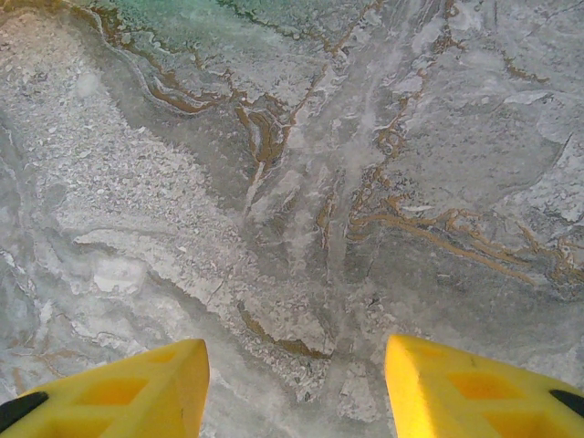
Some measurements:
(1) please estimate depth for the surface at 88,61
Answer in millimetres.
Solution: Roughly 170 mm.
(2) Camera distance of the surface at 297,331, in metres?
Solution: It's 0.134 m away.
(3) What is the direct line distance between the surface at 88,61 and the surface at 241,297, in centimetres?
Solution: Just about 13.6 cm.
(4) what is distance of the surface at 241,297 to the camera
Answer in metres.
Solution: Looks like 0.140 m.
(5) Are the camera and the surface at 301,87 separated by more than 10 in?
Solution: no
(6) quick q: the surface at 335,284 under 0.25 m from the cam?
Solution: yes
